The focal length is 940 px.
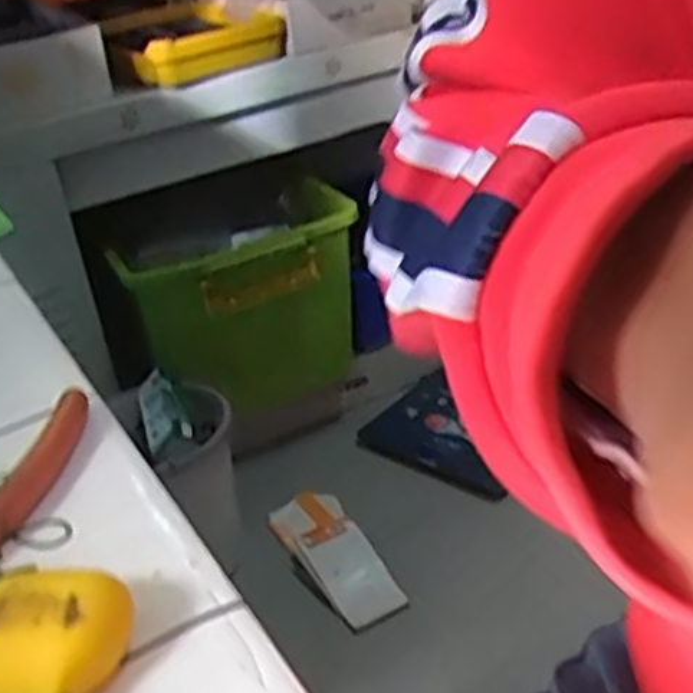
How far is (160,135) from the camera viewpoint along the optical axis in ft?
3.993

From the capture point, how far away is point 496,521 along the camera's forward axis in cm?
128.3

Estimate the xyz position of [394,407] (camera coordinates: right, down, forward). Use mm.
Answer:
(79, 100, 1534)

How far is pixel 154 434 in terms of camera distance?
3.822 ft

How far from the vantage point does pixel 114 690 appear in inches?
8.20

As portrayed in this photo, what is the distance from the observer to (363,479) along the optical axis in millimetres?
1526

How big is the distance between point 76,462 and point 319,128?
1.138 meters

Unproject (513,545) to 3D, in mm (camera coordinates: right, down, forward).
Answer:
(221, 262, 1231)

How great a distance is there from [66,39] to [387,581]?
0.779 meters

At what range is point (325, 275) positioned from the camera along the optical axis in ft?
4.521

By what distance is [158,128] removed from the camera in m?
1.211

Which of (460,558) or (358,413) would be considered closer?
(460,558)

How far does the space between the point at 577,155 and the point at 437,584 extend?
3.638 feet

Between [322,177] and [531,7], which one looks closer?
[531,7]

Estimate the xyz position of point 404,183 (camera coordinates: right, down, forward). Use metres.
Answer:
(0.016, -0.044, 0.258)

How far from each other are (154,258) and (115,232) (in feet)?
0.255

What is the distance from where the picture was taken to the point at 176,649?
0.218 meters

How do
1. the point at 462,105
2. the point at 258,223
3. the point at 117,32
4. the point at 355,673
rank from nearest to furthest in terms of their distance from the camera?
the point at 462,105 → the point at 355,673 → the point at 117,32 → the point at 258,223

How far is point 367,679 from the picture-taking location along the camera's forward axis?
1097 mm

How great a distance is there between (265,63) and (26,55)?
303 mm

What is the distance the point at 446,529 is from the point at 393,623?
178 mm

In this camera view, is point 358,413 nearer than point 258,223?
No

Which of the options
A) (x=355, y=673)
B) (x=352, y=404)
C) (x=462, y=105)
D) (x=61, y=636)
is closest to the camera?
(x=61, y=636)
